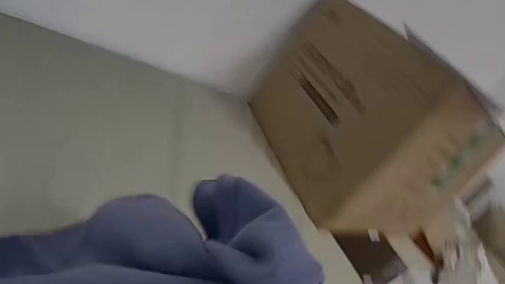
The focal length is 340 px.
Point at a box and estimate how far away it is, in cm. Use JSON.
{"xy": [376, 132], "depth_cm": 73.2}
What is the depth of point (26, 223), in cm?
35.6
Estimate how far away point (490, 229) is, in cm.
144.7
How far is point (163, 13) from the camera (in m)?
0.883
